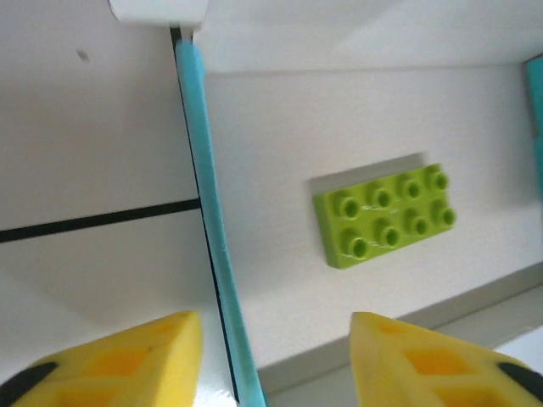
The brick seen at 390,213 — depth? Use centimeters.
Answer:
14.5
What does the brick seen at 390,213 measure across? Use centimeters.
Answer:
3.1
